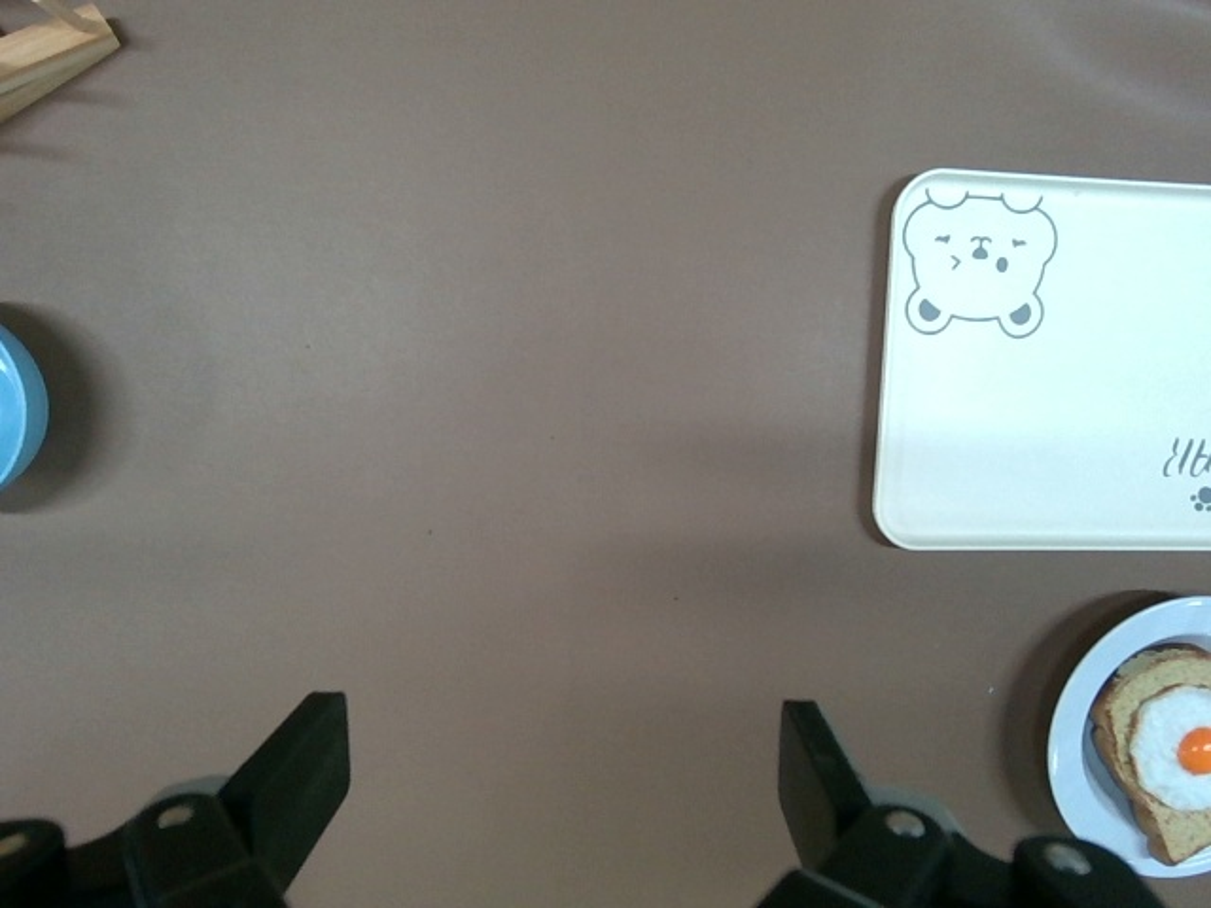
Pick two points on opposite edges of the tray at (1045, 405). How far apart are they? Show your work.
Physical size ≈ 26.8 cm
Edge pixels: (1042, 546), (1045, 176)
Size in the image = √((1045 - 1042)² + (546 - 176)²) = 370 px
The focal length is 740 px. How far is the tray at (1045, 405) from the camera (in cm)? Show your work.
Distance from the camera = focal length · physical size / size in the image = 740 · 26.8 / 370 = 53.6 cm
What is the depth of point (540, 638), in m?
0.520
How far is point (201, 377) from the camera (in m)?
0.480
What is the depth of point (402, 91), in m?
0.472
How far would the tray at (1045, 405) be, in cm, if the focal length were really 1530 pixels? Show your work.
Distance from the camera = focal length · physical size / size in the image = 1530 · 26.8 / 370 = 110.8 cm
